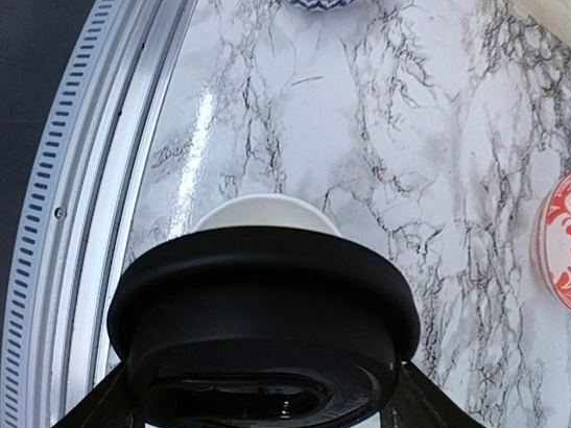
depth of point column 435, row 37 = 303mm
depth at point column 102, row 77 = 301mm
measured depth of point column 350, row 143 = 288mm
